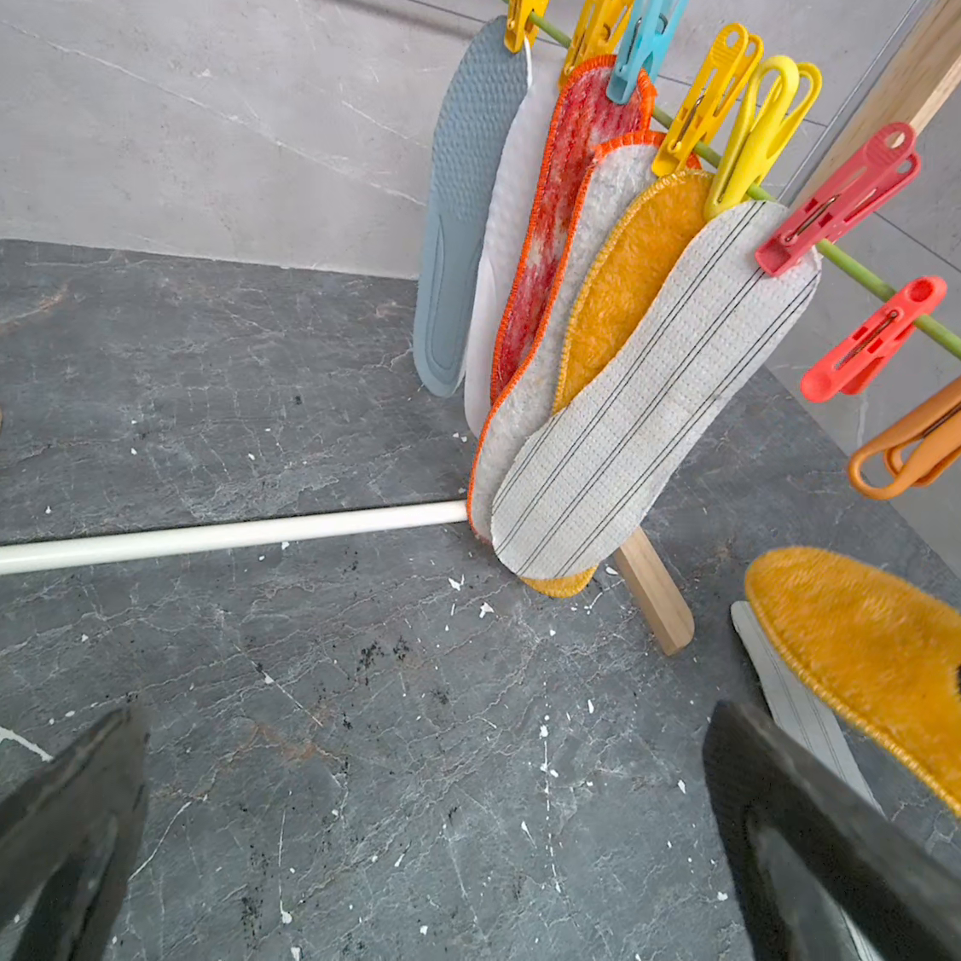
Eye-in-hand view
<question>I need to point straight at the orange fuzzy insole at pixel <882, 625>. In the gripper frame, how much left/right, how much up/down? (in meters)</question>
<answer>The sideways and vertical offset from the gripper's axis to the orange fuzzy insole at pixel <882, 625> is 0.208 m to the right and 0.106 m down.</answer>
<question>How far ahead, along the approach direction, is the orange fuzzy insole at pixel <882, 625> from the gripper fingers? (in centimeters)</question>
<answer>The axial distance from the jaws to the orange fuzzy insole at pixel <882, 625> is 13.3 cm.</answer>
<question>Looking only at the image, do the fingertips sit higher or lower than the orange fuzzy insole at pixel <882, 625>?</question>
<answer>In the image, the fingertips appear lower than the orange fuzzy insole at pixel <882, 625>.</answer>
